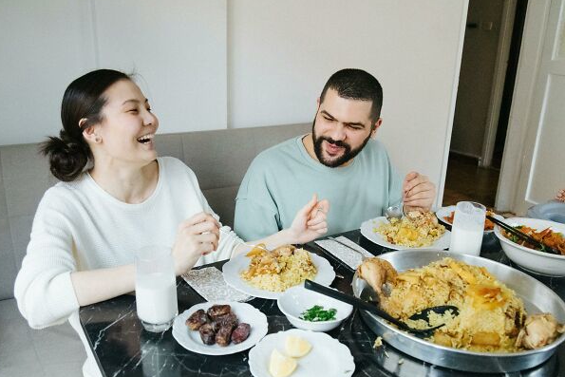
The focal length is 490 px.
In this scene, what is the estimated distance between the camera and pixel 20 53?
209cm

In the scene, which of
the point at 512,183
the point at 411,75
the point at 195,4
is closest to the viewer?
the point at 195,4

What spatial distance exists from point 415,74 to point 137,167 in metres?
2.53

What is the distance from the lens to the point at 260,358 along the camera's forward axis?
0.94m

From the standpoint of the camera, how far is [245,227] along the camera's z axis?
6.38 feet

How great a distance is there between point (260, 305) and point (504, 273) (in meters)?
0.62

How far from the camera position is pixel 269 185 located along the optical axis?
200 centimetres

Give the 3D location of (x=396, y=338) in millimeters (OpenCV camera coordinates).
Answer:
(231, 304, 985)

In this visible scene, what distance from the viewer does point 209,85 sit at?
2.57 metres

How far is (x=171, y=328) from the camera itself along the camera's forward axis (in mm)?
1077

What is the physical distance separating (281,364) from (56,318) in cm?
62

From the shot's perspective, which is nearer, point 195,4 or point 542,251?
point 542,251

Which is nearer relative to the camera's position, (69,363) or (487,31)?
(69,363)

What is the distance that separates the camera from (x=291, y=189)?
201cm

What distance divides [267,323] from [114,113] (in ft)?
2.68

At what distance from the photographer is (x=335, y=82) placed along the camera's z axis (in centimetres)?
189

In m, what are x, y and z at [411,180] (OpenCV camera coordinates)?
(0.48, -0.03, 1.82)

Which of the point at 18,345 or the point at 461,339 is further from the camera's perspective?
the point at 18,345

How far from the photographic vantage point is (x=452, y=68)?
373 centimetres

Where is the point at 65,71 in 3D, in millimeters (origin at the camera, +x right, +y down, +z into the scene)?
(-987, -530, 2204)

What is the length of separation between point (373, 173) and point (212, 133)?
0.84 metres

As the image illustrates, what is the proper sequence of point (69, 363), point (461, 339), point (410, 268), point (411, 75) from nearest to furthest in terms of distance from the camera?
point (461, 339) → point (410, 268) → point (69, 363) → point (411, 75)

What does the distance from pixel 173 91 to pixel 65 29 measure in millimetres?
554
